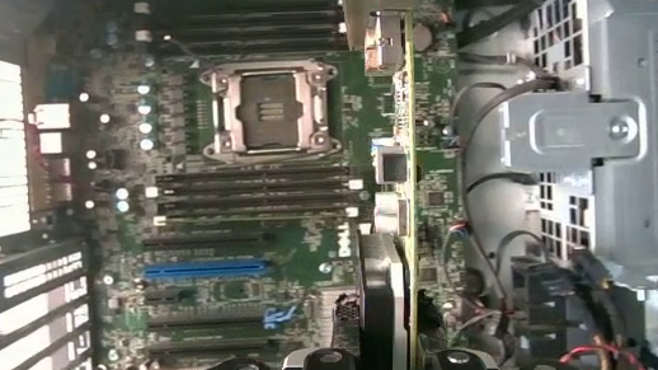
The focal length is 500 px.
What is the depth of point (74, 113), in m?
0.353
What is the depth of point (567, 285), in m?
0.298
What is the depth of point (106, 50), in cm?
37.4
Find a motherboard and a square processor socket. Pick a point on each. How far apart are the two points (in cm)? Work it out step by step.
Motherboard: at (235, 195), depth ≈ 37.6 cm
Square processor socket: at (269, 106), depth ≈ 37.7 cm
Gap in the image plane ≈ 7.2 cm
Depth gap = 37.7 - 37.6 = 0.1 cm
Distance = sqrt(gap in the image plane^2 + depth gap^2) = sqrt(7.2^2 + 0.1^2) = 7.2 cm
